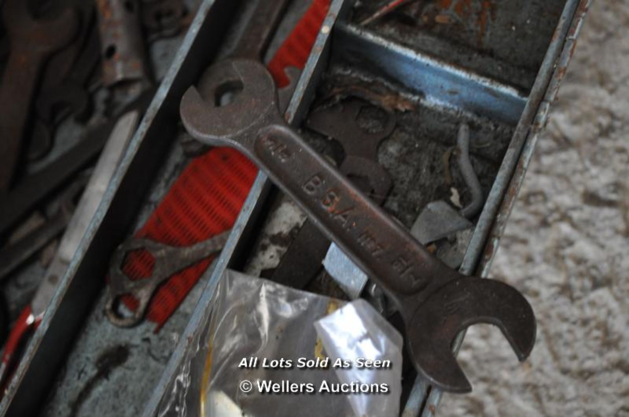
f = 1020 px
* **the spanner jaw at column 462, row 316 width, estimated (centimetres):** 4.3
* **approx. length of the rusty open-ended spanner at column 358, row 225 (centimetres):** 15.0
* **farther from camera (the toolbox divider vs the spanner jaw at column 462, row 316):** toolbox divider
